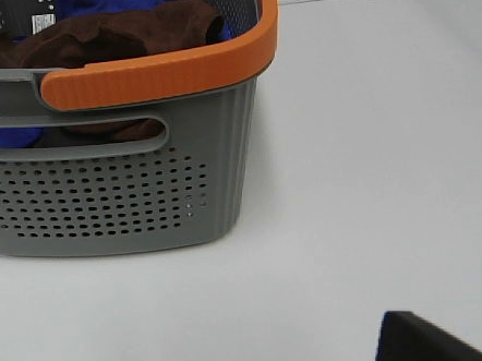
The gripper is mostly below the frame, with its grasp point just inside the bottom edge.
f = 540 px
### Verify: TCP axis passes within 1 in of the grey perforated orange-rimmed plastic basket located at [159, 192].
no

